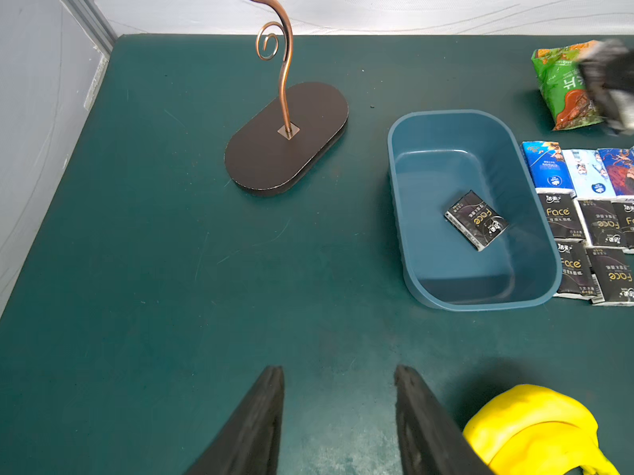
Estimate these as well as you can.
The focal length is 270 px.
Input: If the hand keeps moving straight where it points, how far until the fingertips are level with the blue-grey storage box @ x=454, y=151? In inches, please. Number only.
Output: 13.5
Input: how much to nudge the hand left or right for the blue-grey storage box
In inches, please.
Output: right by 6.6
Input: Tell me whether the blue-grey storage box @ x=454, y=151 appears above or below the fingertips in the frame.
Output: above
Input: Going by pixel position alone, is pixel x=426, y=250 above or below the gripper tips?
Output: above
